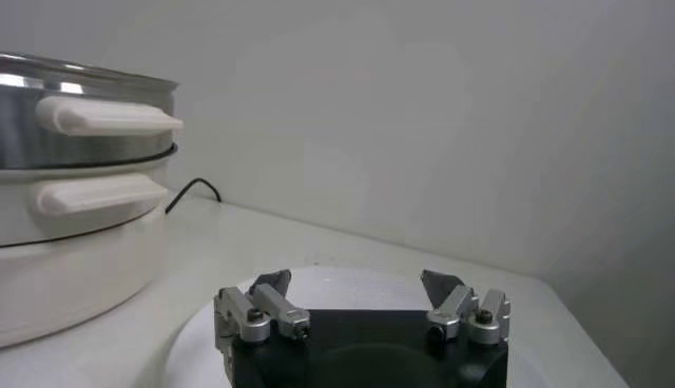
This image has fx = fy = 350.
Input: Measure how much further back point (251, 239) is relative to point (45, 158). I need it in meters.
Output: The extra depth of point (251, 239) over point (45, 158) is 0.310 m.
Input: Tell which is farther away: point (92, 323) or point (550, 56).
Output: As for point (92, 323) and point (550, 56), the farther away is point (550, 56).
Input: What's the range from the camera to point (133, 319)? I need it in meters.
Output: Point (133, 319) has a depth from the camera of 0.328 m.
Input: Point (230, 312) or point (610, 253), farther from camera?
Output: Between point (230, 312) and point (610, 253), the one lying at greater depth is point (610, 253).
